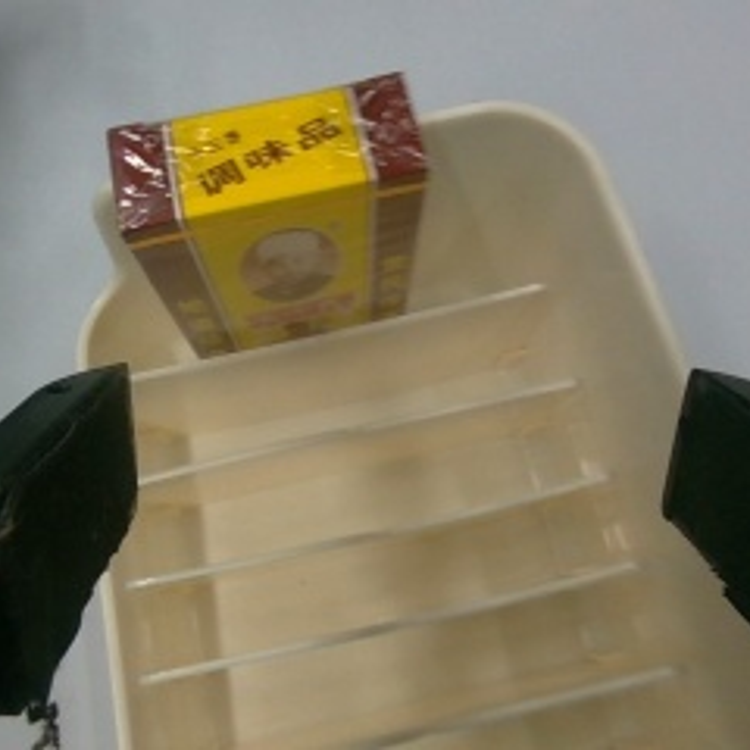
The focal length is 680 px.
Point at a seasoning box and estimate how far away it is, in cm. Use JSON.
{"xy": [267, 192], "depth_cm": 12.4}
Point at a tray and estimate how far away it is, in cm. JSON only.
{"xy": [404, 576], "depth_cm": 22.4}
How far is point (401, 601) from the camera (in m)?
0.221
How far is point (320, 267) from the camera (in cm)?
15.1
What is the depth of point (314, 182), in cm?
12.5
